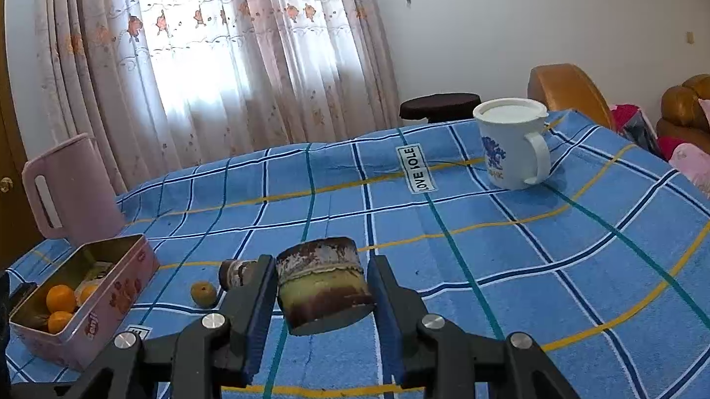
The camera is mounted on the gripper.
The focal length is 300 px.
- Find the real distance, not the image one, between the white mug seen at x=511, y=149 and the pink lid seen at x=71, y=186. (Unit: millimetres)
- 707 mm
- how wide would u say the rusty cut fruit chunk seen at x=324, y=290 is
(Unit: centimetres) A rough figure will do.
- 3 cm
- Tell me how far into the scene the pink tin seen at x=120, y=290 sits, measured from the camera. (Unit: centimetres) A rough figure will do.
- 26 cm
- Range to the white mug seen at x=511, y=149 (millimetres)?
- 298 mm
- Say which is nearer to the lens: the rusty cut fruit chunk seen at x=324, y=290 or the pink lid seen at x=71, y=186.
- the rusty cut fruit chunk
